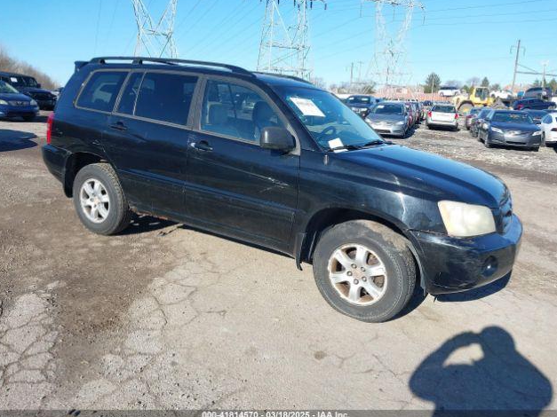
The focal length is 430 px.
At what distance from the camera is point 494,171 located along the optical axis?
36.5ft

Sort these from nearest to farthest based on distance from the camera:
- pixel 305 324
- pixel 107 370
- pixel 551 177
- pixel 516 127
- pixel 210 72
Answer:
1. pixel 107 370
2. pixel 305 324
3. pixel 210 72
4. pixel 551 177
5. pixel 516 127

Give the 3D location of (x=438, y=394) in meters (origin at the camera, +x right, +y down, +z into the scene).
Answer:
(0.98, 1.14, 2.62)

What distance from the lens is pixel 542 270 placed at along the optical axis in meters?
4.65

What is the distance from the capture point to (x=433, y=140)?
19.3 m

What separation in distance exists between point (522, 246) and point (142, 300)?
457 cm

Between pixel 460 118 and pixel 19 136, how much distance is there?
3724cm

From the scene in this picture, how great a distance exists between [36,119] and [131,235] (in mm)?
15714

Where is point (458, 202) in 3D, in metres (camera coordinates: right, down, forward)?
(1.31, -0.04, 3.11)

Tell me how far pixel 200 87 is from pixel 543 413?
3.66 m

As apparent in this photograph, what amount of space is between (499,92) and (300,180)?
6252 centimetres

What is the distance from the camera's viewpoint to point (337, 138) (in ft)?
12.7

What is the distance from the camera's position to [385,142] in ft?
14.7

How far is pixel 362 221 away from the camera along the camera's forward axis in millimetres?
3384

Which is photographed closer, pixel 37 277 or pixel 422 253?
pixel 422 253

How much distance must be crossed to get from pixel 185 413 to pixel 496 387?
1928 millimetres

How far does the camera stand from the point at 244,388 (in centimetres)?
260

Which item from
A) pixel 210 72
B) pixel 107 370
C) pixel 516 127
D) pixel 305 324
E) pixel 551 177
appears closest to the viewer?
pixel 107 370

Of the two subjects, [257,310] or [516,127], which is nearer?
[257,310]

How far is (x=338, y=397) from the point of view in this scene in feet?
8.43

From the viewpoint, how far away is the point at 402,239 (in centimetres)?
324

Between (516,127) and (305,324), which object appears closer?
(305,324)

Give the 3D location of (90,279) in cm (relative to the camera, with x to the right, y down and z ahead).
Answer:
(-170, 64, 386)
